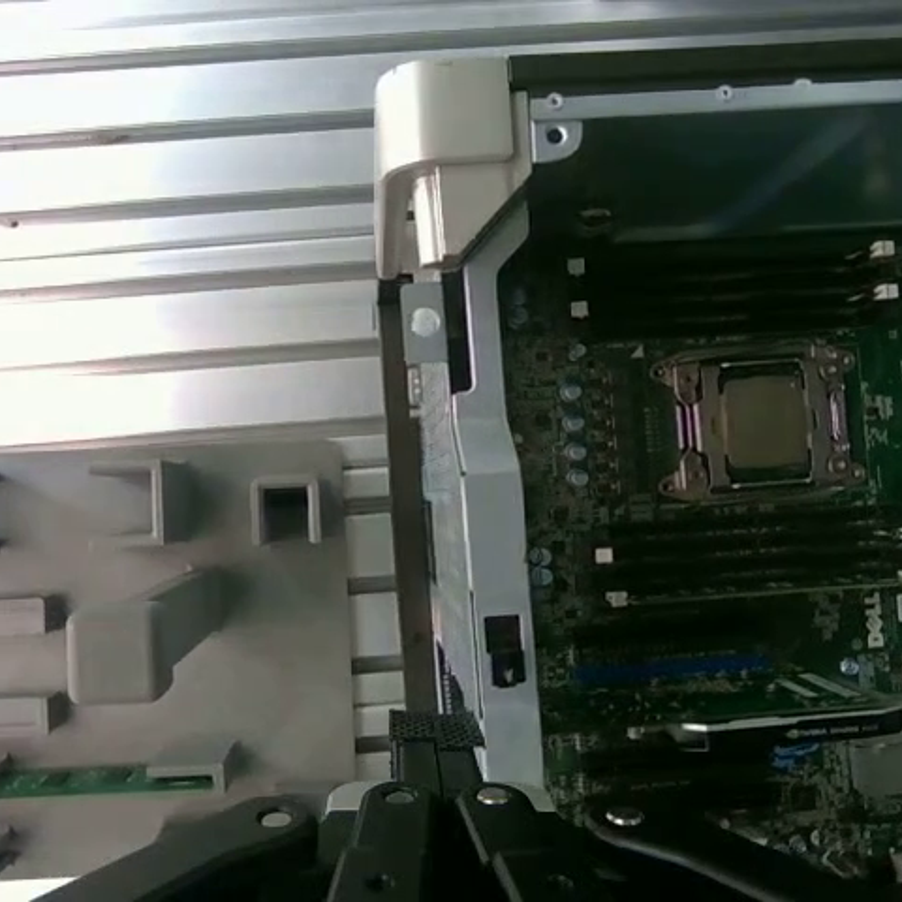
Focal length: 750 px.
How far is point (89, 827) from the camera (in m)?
0.36
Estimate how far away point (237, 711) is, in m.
0.36
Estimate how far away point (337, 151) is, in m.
0.38
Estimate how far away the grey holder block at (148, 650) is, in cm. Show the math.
Physical size ≈ 3.1 cm
Edge pixels: (131, 600), (163, 694)
Size in pixels = √((163 − 131)² + (694 − 600)²) = 99 px
Depth = focal length × physical size ÷ size in pixels = 750 × 3.1 ÷ 99 = 23.5 cm
